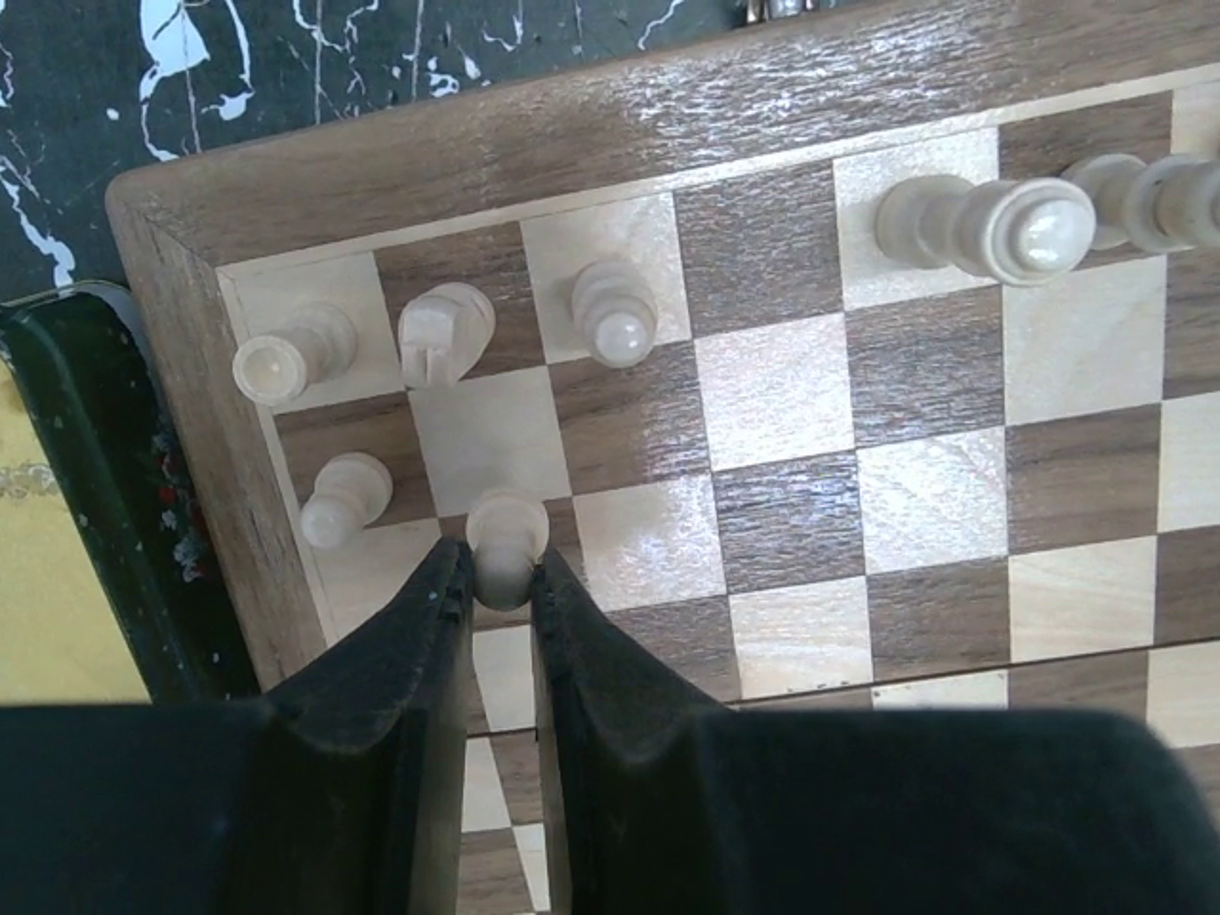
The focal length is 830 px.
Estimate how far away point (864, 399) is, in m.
0.171
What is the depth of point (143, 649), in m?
0.171
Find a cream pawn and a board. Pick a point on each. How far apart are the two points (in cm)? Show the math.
Cream pawn: pixel (506, 519), depth ≈ 15.1 cm
Board: pixel (521, 143), depth ≈ 15.9 cm
Offset in the image plane ≈ 7.2 cm
Depth offset = 15.9 - 15.1 = 0.8 cm
Straight-line distance = √(offset in the image plane² + depth offset²) = √(7.2² + 0.8²) = 7.2 cm
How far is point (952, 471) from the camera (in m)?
0.174
